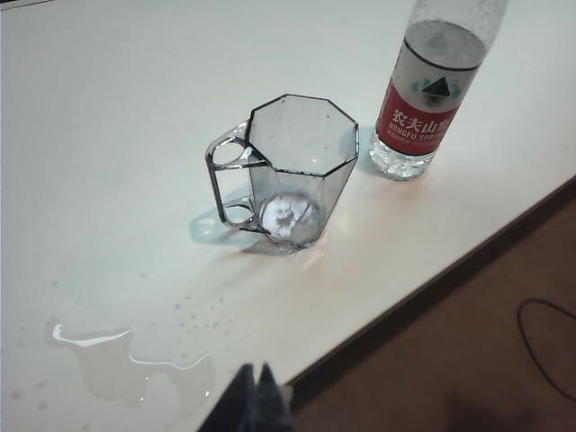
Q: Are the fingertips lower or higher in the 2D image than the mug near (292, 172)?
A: lower
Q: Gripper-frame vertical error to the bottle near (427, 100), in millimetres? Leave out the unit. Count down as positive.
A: -1
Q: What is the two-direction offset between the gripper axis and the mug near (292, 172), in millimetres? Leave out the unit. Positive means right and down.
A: (+6, +24)
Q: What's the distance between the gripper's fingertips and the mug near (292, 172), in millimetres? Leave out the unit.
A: 183
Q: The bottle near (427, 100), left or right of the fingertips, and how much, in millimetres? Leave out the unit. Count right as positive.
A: +114
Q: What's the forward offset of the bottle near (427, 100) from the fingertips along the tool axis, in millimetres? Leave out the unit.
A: 273
